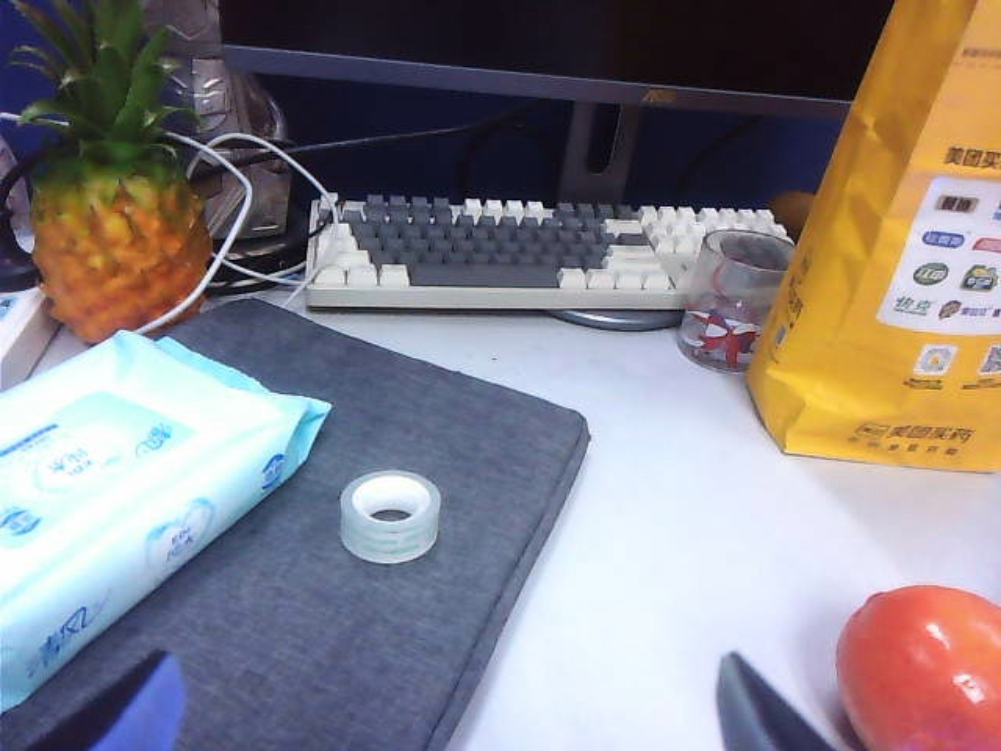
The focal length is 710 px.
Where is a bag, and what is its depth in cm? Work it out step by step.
Position in the image: (878, 360)
Opposite edges: (874, 57), (874, 460)
Span in pixels = 460 - 57 = 403 px
Actual span ≈ 24.5 cm
Distance from the camera = focal length · actual span / span in pixels = 710 · 24.5 / 403 = 43.2 cm
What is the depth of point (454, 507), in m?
0.36
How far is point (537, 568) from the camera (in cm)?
36.3
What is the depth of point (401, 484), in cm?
34.5
